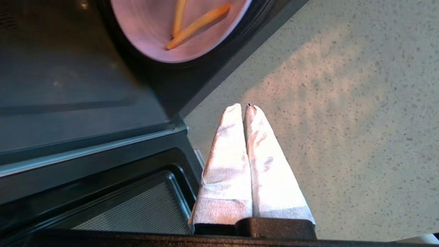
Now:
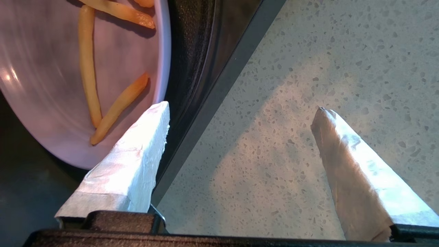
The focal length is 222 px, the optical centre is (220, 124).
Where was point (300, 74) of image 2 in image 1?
[325, 36]
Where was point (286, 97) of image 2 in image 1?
[310, 51]
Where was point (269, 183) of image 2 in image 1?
[277, 114]
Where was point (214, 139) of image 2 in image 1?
[246, 74]
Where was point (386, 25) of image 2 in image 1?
[391, 13]
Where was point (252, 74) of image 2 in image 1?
[291, 31]
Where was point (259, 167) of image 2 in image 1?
[273, 101]
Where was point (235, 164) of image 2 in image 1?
[256, 97]
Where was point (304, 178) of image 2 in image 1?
[304, 114]
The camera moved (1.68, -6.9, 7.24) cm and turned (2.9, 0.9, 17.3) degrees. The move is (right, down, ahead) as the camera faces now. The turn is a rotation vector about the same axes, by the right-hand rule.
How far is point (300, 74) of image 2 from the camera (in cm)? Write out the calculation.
Same point in image 1: (325, 36)
Lens distortion: small
With the camera's turn undone = (325, 36) rotated by (-2.9, -0.9, -17.3) degrees = (290, 23)
Disparity in y = 23 − 74 = -51 px
Pixels from centre = 23 − 124 = -101 px
Depth = (focal length × move down − pixels from centre × move ahead) ÷ disparity = (222 × (-6.9) − (-101) × 7.24) ÷ (-51) = (-1531.8 − (-731.24)) ÷ (-51) = -800.56 ÷ (-51) = 15.7 cm
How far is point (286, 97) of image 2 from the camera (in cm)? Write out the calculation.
Same point in image 1: (310, 51)
Lens distortion: small
With the camera's turn undone = (310, 51) rotated by (-2.9, -0.9, -17.3) degrees = (281, 41)
Disparity in y = 41 − 97 = -56 px
Pixels from centre = 41 − 124 = -83 px
Depth = (focal length × move down − pixels from centre × move ahead) ÷ disparity = (222 × (-6.9) − (-83) × 7.24) ÷ (-56) = (-1531.8 − (-600.92)) ÷ (-56) = -930.88 ÷ (-56) = 16.6 cm
